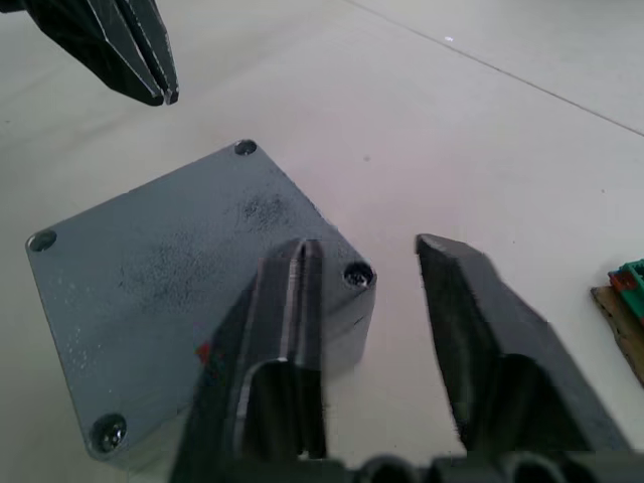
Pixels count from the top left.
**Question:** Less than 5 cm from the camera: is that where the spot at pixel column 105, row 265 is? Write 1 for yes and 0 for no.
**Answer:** 0

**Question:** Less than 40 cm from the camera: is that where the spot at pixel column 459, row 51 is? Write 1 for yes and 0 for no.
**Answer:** 1

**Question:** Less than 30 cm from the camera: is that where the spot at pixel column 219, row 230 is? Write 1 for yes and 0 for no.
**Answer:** 1

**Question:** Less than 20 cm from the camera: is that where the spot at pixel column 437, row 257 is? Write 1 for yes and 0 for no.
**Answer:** 1

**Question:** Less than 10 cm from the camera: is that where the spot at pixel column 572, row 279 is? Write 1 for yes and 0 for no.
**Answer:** 0

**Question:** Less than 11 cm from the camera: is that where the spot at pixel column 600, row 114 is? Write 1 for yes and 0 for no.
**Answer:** 0

